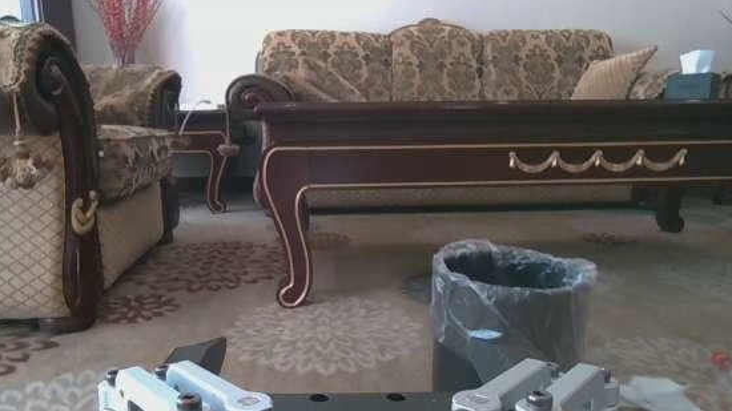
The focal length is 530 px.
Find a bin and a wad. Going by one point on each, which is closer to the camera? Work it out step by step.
Bin: at (514, 307), depth: about 67.7 cm
Wad: at (664, 395), depth: about 87.9 cm
Compare the depths: 67.7 < 87.9
Closer to the camera: bin
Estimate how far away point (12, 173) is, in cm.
93.2
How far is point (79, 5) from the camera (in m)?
3.117
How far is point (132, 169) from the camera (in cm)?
138.6
